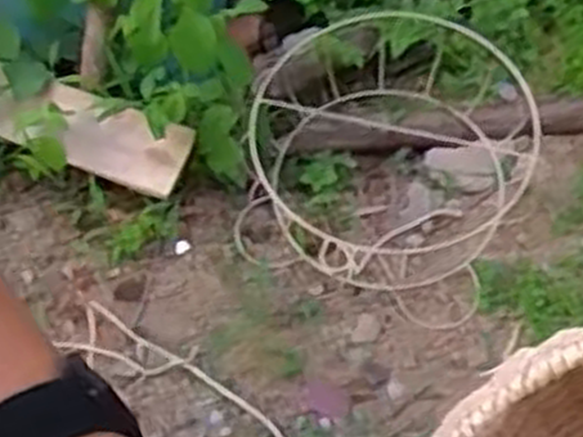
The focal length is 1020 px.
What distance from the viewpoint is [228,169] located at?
1.084 metres

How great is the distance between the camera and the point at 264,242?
1.117m

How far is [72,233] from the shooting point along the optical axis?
1.142 metres

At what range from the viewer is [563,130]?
1197 mm

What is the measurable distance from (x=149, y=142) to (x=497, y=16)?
0.463 m

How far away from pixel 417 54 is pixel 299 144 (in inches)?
8.31

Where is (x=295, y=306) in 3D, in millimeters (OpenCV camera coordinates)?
(4, 92, 1064)

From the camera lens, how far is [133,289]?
1.074 m

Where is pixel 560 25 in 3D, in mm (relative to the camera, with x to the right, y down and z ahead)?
(332, -240, 1275)

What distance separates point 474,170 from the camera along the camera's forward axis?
1163 millimetres

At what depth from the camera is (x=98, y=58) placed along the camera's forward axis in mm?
1145

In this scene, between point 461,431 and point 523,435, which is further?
point 523,435

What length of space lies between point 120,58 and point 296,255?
293 mm

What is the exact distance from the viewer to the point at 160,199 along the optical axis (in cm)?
110.2

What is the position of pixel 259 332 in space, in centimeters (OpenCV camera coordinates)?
(-3.4, 11.8, 105.0)

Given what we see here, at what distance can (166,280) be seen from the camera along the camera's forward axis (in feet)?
3.562

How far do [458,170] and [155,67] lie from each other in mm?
362

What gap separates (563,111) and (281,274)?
0.386m

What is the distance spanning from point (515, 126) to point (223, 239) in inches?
14.02
